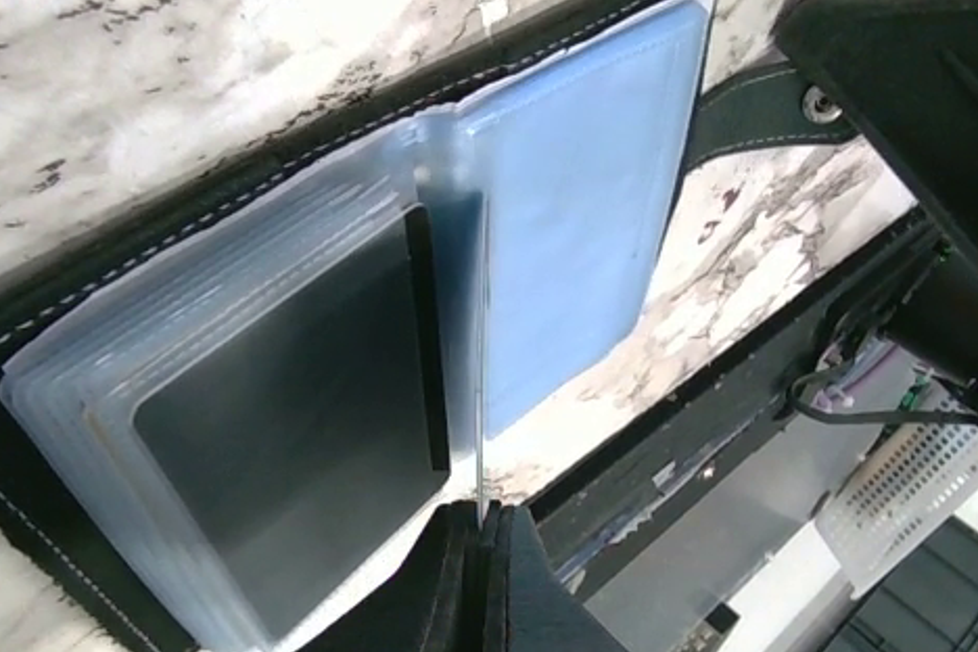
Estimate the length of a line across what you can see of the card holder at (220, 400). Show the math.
Real size ≈ 15.0 cm
Edges: (21, 546), (682, 145)
Size in pixels = √((682 - 21)² + (546 - 145)²) = 773 px
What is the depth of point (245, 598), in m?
0.157
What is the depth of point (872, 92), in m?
0.191
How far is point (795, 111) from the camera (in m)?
0.218
